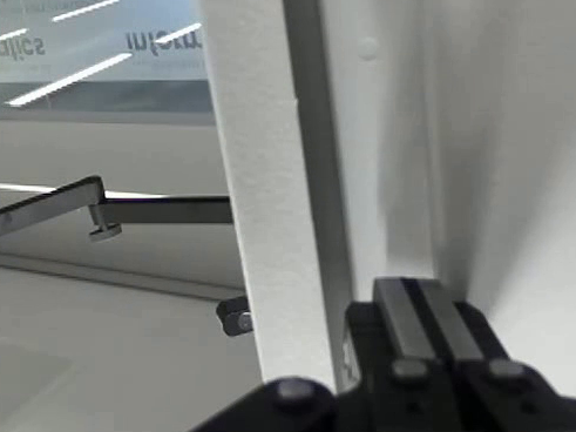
In this photo, of the point at [90, 424] and the point at [174, 99], the more distant one is the point at [174, 99].
As far as I can tell, the point at [69, 109] is 4.19 m from the camera.
Measured from the camera, the point at [133, 99] is 4.02 m away.
